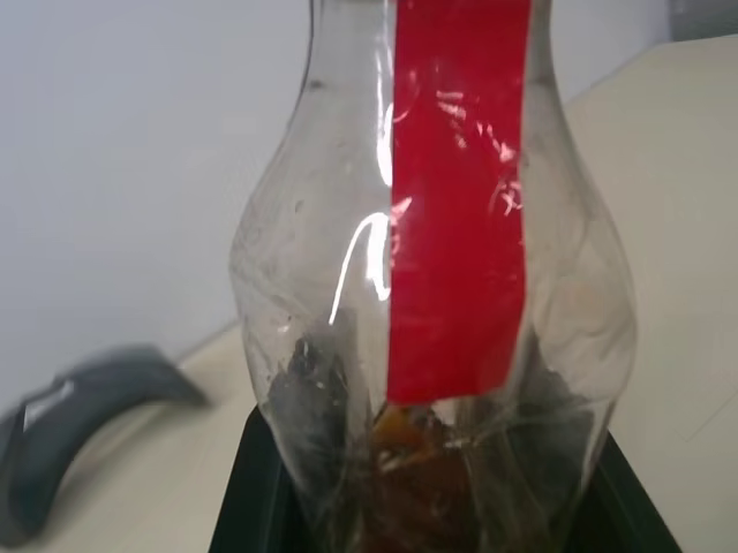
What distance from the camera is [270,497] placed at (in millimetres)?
62

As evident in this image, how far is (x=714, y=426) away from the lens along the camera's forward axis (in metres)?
0.215
